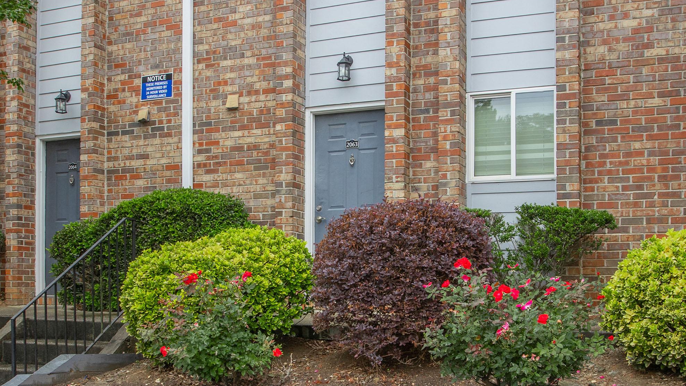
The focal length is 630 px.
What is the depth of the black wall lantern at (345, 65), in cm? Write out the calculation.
Opposite edges: (346, 54), (342, 81)
Real span ~ 33.1 cm
Apparent span = sqrt((346 - 342)**2 + (81 - 54)**2) = 27 px
Distance from the camera = focal length * real span / apparent span = 630 * 33.1 / 27 = 772.3 cm
